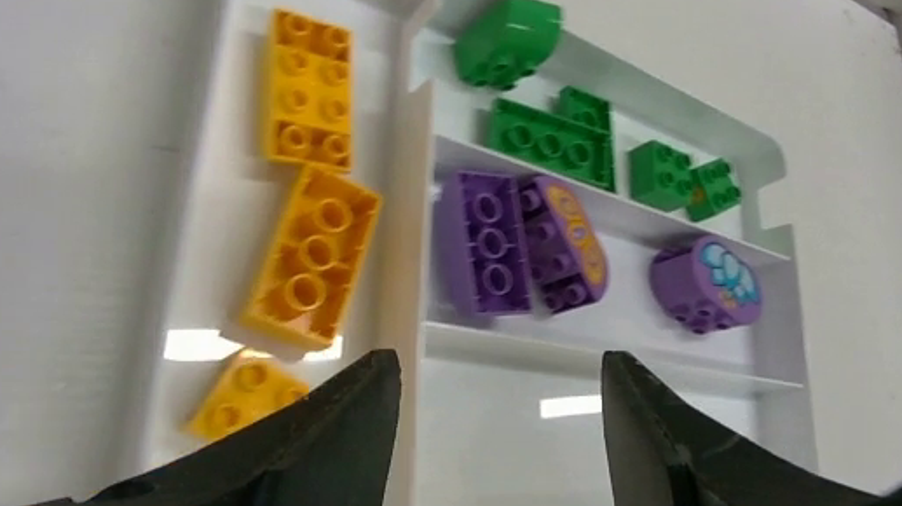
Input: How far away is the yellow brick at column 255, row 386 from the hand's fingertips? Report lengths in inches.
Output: 4.6 in
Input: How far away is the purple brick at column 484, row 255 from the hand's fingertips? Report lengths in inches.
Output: 5.8 in
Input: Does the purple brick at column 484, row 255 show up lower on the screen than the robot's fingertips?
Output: no
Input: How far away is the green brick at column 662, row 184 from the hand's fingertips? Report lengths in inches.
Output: 10.0 in
